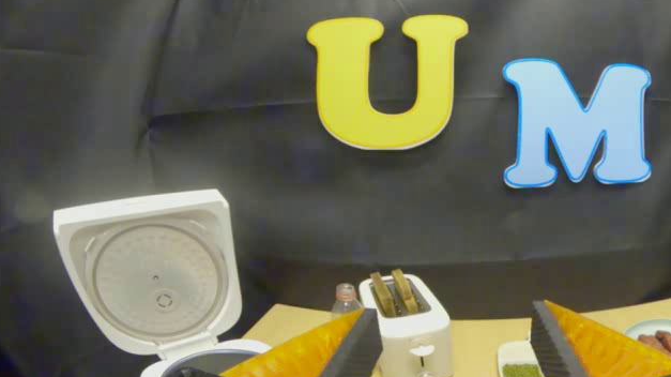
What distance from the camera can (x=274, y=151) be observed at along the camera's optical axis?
32.86 inches

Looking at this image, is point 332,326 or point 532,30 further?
point 532,30

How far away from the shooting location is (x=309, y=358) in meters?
0.113

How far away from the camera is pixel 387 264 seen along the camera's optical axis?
2.648 feet

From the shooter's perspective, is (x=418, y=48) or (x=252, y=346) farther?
(x=418, y=48)

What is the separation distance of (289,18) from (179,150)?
0.498 meters

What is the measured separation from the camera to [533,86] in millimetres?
632

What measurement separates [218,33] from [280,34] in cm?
21.0

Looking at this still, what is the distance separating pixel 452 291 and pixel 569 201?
38.2 cm

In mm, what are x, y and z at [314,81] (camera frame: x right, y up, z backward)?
(-63, 279, -777)

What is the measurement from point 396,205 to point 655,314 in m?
0.778

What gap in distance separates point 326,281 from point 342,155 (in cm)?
36.5

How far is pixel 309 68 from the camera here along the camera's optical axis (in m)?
0.775

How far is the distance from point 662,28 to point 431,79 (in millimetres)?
661

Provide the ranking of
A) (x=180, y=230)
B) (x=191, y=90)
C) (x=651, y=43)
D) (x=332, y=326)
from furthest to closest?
1. (x=191, y=90)
2. (x=651, y=43)
3. (x=180, y=230)
4. (x=332, y=326)

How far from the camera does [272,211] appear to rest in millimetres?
865

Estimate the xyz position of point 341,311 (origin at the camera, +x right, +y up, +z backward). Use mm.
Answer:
(-2, -252, -593)

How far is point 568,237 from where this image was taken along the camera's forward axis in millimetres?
663

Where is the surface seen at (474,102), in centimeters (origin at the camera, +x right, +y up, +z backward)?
(29.8, 21.7, -68.1)

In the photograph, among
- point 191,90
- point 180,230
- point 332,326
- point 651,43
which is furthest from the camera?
point 191,90

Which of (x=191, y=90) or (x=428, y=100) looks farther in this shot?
(x=191, y=90)

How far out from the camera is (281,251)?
881 millimetres

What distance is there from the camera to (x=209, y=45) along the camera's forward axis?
2.792 feet
